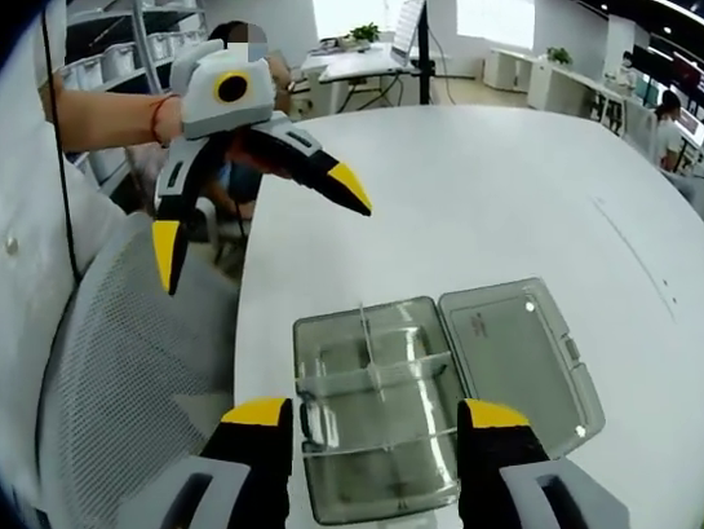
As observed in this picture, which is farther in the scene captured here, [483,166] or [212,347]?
[483,166]

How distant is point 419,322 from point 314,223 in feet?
0.65

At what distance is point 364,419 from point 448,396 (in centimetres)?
7.0

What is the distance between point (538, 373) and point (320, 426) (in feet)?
0.61

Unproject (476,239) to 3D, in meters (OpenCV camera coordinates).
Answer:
(0.148, -0.031, 0.304)

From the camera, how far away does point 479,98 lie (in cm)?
291.4

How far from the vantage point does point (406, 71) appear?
613mm

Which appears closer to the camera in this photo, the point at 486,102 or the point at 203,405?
the point at 203,405

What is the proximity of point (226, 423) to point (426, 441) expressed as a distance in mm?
163

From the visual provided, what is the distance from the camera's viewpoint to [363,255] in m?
0.31

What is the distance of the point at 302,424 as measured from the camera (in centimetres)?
16.4

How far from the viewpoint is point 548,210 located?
0.33 m

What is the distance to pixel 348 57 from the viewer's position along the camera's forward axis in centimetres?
175.9

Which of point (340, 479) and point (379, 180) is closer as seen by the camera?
point (340, 479)

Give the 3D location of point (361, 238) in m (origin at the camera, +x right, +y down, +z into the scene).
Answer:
(0.011, -0.031, 0.330)

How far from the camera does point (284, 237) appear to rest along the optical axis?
0.35 m

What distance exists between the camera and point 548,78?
2.13 meters

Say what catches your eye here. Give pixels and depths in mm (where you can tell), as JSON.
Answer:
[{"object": "mesh chair", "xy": [116, 391]}, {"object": "box", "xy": [377, 462], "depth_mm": 170}]
